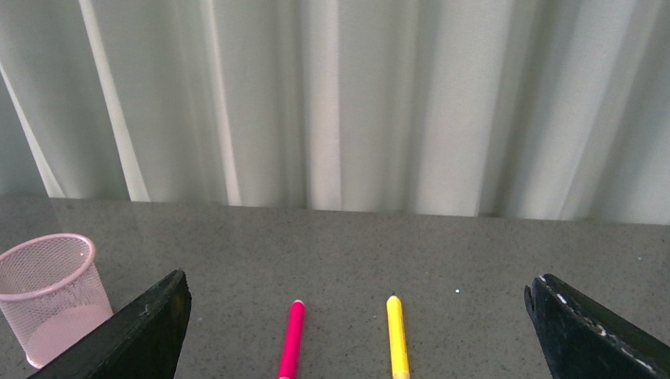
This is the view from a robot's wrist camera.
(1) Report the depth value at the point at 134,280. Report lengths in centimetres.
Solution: 49.4 cm
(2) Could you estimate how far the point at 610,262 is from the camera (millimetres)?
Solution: 527 mm
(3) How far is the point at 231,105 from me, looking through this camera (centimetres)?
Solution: 56.6 cm
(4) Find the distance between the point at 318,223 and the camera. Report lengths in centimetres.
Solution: 60.8 cm
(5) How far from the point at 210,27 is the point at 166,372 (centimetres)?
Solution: 52.9 cm
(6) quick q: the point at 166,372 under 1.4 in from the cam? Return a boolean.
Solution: False
